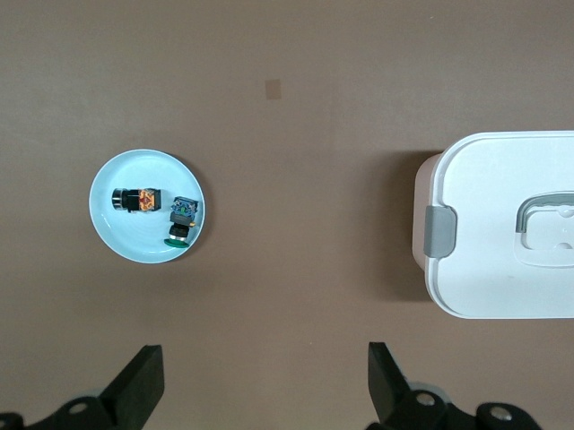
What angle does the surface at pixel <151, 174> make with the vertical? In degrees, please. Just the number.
88
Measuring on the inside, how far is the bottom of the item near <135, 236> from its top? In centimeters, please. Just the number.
1.6
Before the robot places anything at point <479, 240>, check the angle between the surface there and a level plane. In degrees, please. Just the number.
1
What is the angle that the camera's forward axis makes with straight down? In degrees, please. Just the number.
9
